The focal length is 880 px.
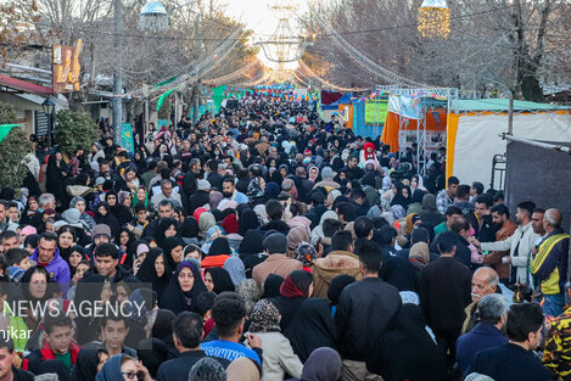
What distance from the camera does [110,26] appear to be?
29.2 m

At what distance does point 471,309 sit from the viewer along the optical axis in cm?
705

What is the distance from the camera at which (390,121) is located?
992 inches

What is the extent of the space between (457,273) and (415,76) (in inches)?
1260

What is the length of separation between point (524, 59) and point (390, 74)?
1028cm

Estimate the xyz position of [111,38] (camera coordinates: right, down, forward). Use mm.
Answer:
(-5704, -4986, 28445)

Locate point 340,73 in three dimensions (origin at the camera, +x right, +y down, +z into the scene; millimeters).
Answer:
(3289, -7021, 52588)

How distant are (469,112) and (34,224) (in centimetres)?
945

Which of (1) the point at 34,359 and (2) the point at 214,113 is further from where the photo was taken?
(2) the point at 214,113

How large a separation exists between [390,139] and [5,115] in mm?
11826

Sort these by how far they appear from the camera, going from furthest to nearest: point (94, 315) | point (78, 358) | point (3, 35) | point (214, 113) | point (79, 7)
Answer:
point (214, 113) > point (79, 7) > point (3, 35) > point (94, 315) > point (78, 358)

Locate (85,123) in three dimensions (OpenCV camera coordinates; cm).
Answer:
(-518, -174, 2257)

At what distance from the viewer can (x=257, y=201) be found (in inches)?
521

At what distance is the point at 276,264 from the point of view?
7633 mm

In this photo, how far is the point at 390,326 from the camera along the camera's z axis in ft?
21.5

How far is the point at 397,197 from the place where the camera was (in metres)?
14.0

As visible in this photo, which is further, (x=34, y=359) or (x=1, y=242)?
(x=1, y=242)

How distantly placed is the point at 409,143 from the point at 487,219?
14.2m

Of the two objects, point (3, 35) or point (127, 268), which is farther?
point (3, 35)

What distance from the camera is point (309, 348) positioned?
6217 mm

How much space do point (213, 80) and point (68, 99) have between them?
23.5m

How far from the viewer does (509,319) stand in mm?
5515

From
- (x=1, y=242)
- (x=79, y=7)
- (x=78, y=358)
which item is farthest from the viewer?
(x=79, y=7)
